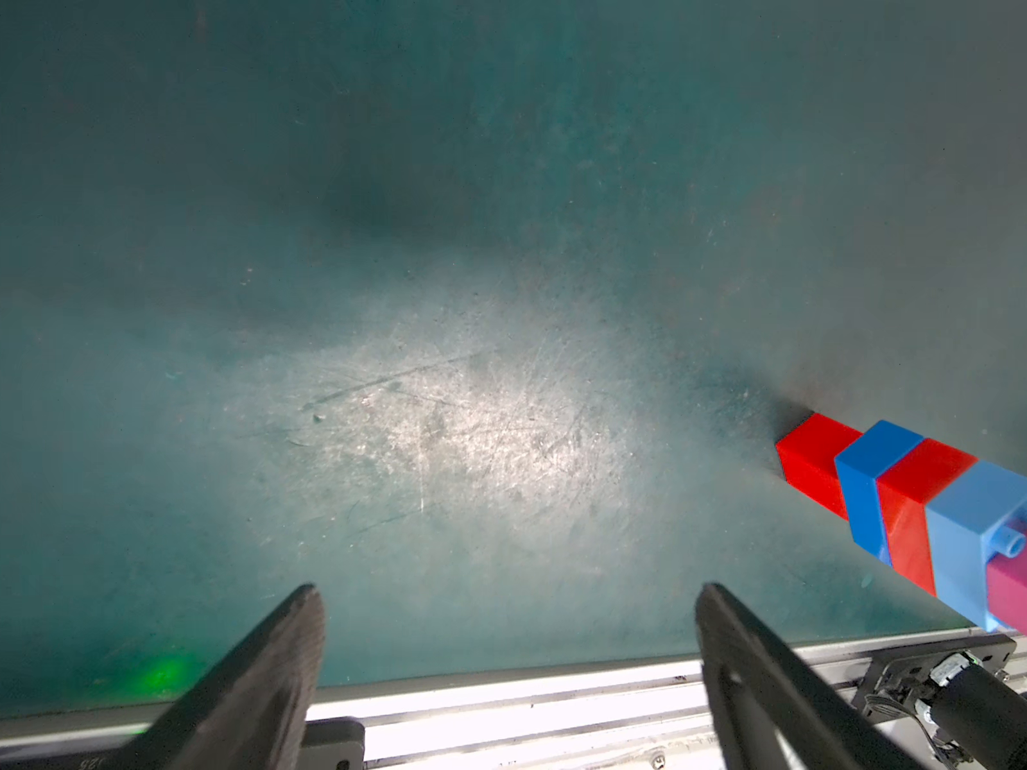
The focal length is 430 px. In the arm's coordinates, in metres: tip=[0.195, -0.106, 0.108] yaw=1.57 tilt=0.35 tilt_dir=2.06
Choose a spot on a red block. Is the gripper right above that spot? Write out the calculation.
Red block: pixel (807, 450)
Where the gripper would land: (440, 432)
Error right in the image ≈ 0.192 m
Error up in the image ≈ -0.030 m
Image right, in the arm's axes = (cos(yaw), sin(yaw)) = (cos(1.57), sin(1.57)) = (0.001, 1.000)
Image up, in the arm's axes = (-sin(yaw), cos(yaw)) = (-1.000, 0.001)
Move = error right · image right + error up · image up = 0.192 · (0.001, 1.000) + (-0.030) · (-1.000, 0.001) = (0.030, 0.192) m
New position = tip + move = (0.195, -0.106) + (0.030, 0.192) = (0.225, 0.086) m
Distance to move = √(0.030² + 0.192²) = 0.194 m
Lined up (within 0.02 m)? 0.194 ≥ 0.02, so no
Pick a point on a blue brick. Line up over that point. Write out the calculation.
Blue brick: pixel (889, 442)
Where the gripper would land: (440, 432)
Error right in the image ≈ 0.195 m
Error up in the image ≈ -0.011 m
Image right, in the arm's axes = (cos(yaw), sin(yaw)) = (cos(1.57), sin(1.57)) = (0.001, 1.000)
Image up, in the arm's axes = (-sin(yaw), cos(yaw)) = (-1.000, 0.001)
Move = error right · image right + error up · image up = 0.195 · (0.001, 1.000) + (-0.011) · (-1.000, 0.001) = (0.011, 0.195) m
New position = tip + move = (0.195, -0.106) + (0.011, 0.195) = (0.206, 0.089) m
Distance to move = √(0.011² + 0.195²) = 0.195 m
Lined up already (within 0.02 m)? 0.195 ≥ 0.02, so no
